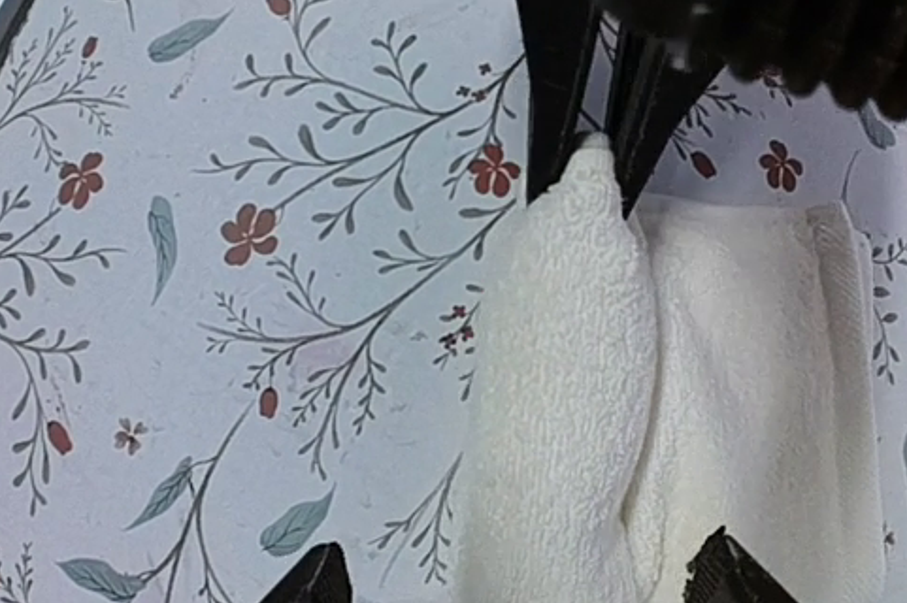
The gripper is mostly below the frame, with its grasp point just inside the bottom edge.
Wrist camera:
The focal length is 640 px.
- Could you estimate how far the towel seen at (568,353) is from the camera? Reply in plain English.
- Close to 5 inches.
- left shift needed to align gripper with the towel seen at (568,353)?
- No.
